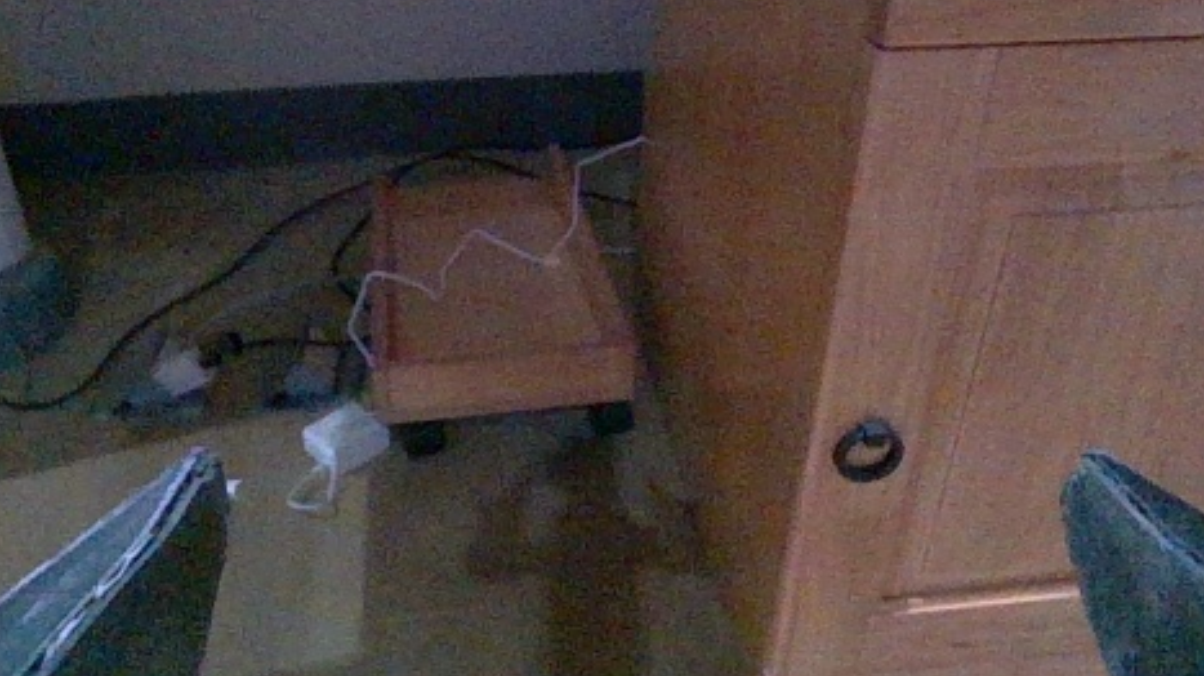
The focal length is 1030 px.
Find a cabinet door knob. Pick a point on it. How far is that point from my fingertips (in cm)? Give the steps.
Where the fingertips would meet: at (633, 490), depth ≈ 10.0 cm
Cabinet door knob: at (870, 452), depth ≈ 59.9 cm
Ahead = object depth − fingertip depth = 59.9 − 10.0 = 49.9 cm
Right of the fingertips ≈ 17.8 cm
Down from the fingertips ≈ 9.0 cm
Straight-line distance = √(ahead² + right² + down²) = √(49.9² + 17.8² + 9.0²) = 53.7 cm
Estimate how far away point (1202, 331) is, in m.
0.576
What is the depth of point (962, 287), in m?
0.541
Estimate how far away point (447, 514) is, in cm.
95.4
